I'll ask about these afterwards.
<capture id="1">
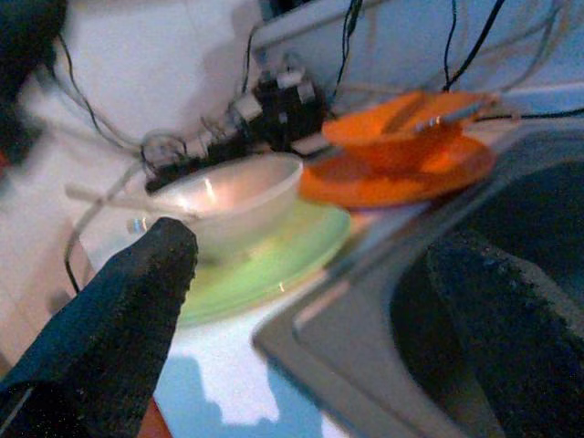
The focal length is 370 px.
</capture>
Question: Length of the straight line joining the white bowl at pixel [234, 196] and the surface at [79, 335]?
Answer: around 35.3 centimeters

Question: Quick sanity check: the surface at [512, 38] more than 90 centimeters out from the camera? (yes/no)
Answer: no

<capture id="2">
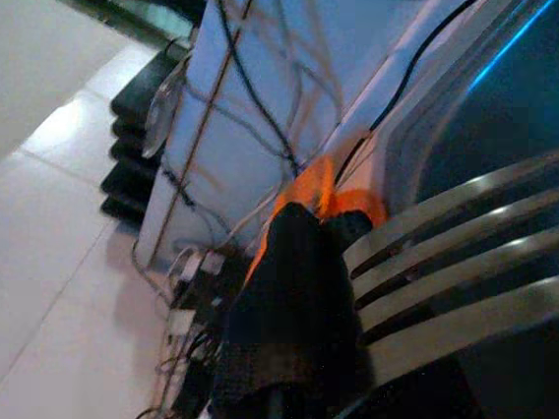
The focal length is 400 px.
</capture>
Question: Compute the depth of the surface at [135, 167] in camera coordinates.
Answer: around 72.1 centimeters

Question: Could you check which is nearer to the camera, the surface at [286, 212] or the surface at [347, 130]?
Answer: the surface at [286, 212]

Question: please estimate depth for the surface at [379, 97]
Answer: around 44.1 centimeters

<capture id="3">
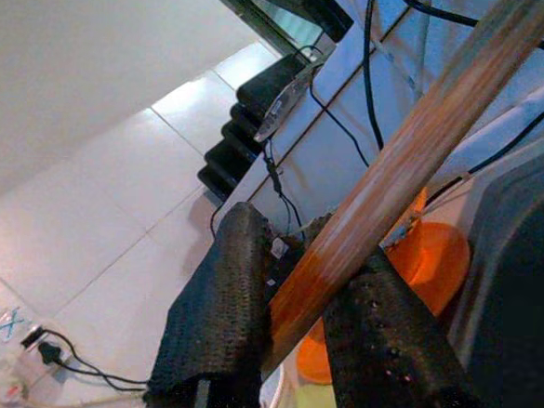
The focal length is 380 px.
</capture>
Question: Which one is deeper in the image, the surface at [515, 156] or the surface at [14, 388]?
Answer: the surface at [14, 388]

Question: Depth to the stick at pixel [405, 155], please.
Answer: around 7.6 centimeters

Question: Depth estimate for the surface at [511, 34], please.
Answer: around 7.3 centimeters

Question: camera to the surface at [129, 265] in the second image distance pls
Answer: around 87.1 centimeters

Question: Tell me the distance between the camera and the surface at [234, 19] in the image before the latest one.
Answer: around 39.8 centimeters

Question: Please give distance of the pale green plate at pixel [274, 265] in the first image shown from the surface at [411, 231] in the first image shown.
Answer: around 12.1 centimeters

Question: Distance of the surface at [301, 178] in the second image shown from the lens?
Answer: around 46.2 centimeters

